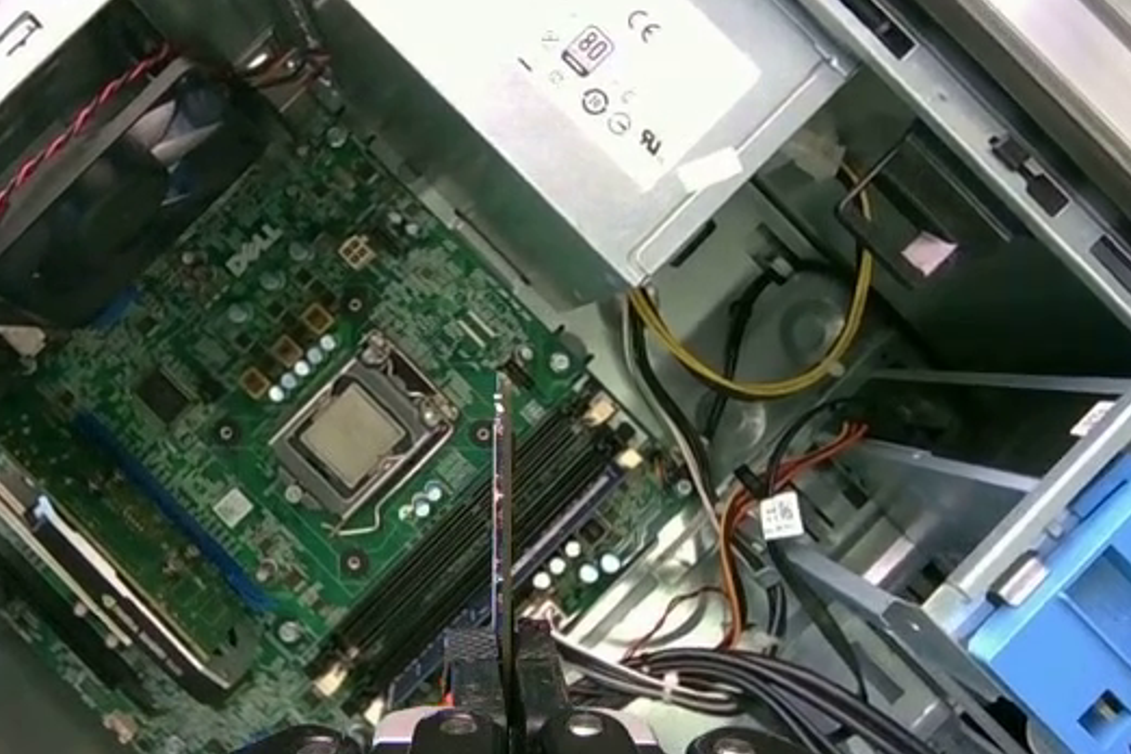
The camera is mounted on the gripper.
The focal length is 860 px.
Prompt: If the CPU socket at <380, 419> were nudged slightly leftward in the image, would it get farther sideways from the blue strip at <87, 423>?
Response: no

Prompt: If a zoomed-in crop is centered on the blue strip at <87, 423> and I want it on the CPU socket at <380, 419> instead, which way do I slide the crop, left or right?
Response: right

